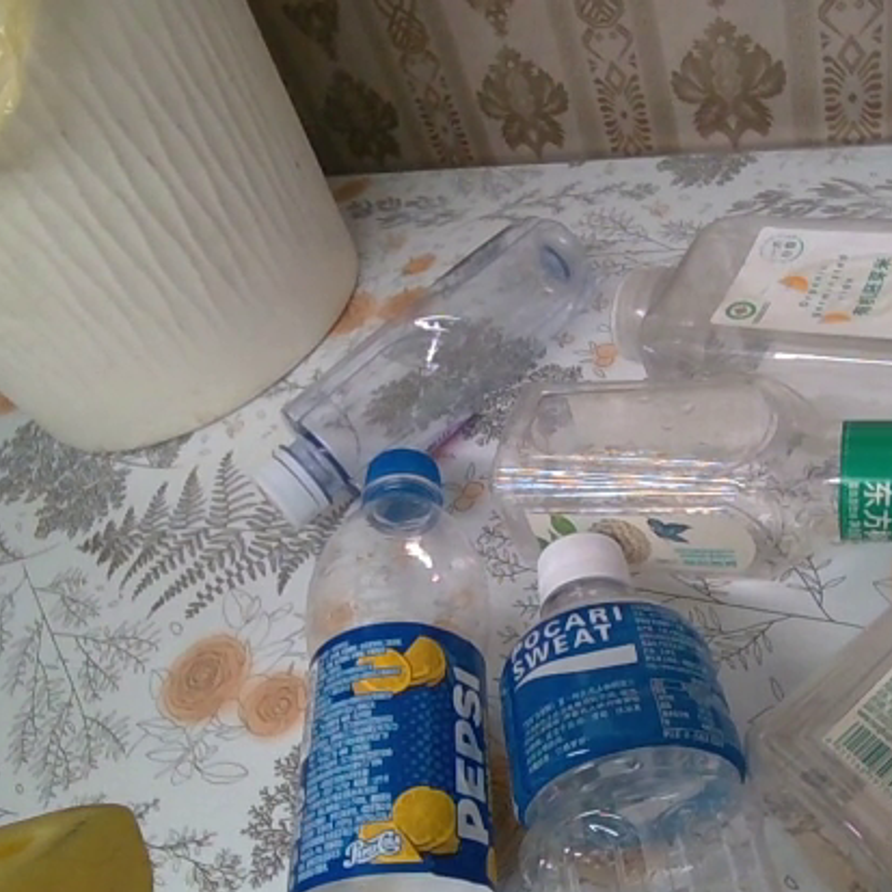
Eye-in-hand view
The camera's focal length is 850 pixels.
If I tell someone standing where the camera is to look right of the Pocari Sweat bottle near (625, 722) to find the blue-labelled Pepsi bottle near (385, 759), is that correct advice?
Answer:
no
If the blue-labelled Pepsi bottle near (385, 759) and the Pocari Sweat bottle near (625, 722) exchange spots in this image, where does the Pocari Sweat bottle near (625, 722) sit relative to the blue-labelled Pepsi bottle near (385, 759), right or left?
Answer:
left
